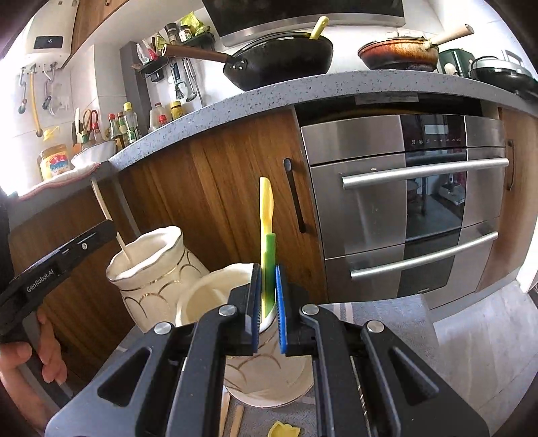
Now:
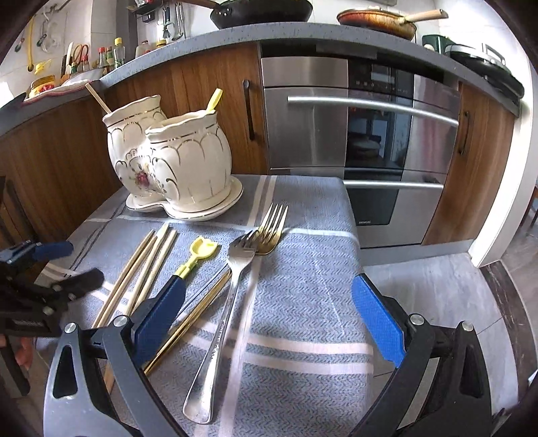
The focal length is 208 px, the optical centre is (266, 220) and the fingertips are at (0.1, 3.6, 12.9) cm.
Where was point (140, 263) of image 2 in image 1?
out of view
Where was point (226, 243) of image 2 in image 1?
[310, 426]
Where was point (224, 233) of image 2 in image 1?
[305, 412]
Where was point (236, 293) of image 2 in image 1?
out of view
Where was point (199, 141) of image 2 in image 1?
[269, 354]
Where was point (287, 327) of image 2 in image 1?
out of view
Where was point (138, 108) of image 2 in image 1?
[156, 271]
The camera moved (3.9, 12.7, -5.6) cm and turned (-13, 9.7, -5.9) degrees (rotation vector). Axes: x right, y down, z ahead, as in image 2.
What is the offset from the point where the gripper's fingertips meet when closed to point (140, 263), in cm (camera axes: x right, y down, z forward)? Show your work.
Match in image 1: out of view, so can't triangulate
Estimated depth ≈ 18.9 cm
Right of the camera ≈ -13.5 cm
Down from the camera ≈ 4.6 cm
From the fingertips = (right, down, depth) - fingertips = (-13.5, 4.6, 18.9) - (0.1, 3.6, 12.9) = (-13.6, 1.0, 6.0) cm
Between the fingers? no
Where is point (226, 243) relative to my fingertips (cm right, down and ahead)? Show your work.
Match in image 1: (310, 426)
Lens distortion: too large to triangulate
Estimated depth ≈ 20.4 cm
Right of the camera = (x - centre x) × depth / focal length = (226 - 266) × 20.4 / 208 = -3.9 cm
Down from the camera = (y - centre y) × depth / focal length = (243 - 220) × 20.4 / 208 = 2.3 cm
From the fingertips = (right, down, depth) - fingertips = (-3.9, 2.3, 20.4) - (0.1, 3.6, 12.9) = (-4.0, -1.3, 7.5) cm
Between the fingers? no
